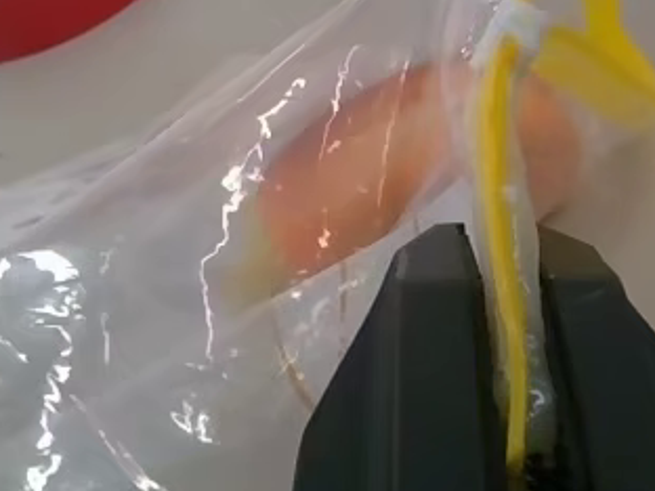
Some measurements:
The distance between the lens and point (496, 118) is 81 millimetres.
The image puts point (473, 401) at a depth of 64 millimetres.
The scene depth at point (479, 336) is 70 millimetres.
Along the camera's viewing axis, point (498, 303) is 72 millimetres out.
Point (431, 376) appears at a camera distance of 66 millimetres.
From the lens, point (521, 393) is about 68 millimetres away.
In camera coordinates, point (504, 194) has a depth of 78 millimetres.
